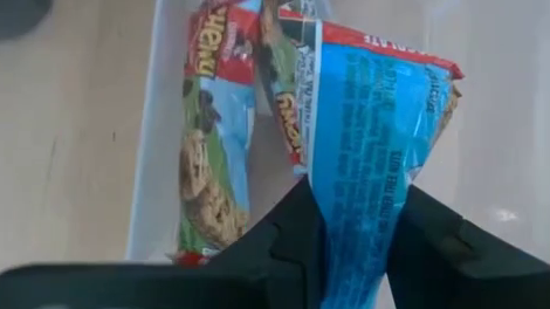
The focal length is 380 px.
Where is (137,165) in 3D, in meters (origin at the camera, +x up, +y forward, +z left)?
(-0.005, 0.176, 0.061)

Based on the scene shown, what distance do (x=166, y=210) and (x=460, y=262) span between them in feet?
0.466

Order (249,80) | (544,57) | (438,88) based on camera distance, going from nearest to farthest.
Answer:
(438,88), (249,80), (544,57)

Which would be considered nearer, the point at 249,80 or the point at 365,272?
the point at 365,272

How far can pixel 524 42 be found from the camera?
0.654 feet

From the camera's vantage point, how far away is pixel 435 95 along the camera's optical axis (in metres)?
0.069

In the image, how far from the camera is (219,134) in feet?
0.517

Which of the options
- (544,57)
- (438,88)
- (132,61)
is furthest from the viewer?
(544,57)

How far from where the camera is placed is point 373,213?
78 millimetres

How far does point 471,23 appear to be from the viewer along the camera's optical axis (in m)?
0.194

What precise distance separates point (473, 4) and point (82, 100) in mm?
204

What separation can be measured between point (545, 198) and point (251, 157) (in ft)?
0.552

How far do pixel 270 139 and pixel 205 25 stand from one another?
0.060m

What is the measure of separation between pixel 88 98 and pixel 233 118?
0.223 ft

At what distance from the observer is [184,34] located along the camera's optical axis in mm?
177

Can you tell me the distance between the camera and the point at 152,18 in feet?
0.576

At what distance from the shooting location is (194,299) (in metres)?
0.035

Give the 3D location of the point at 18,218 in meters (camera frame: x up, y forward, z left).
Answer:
(-0.027, 0.171, 0.108)

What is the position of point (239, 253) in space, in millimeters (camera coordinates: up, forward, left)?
(-16, 64, 6)

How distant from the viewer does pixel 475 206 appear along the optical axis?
0.197m

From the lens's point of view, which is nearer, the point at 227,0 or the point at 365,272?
the point at 365,272

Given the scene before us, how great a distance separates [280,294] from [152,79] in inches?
5.82

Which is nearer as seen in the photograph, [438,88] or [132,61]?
[438,88]
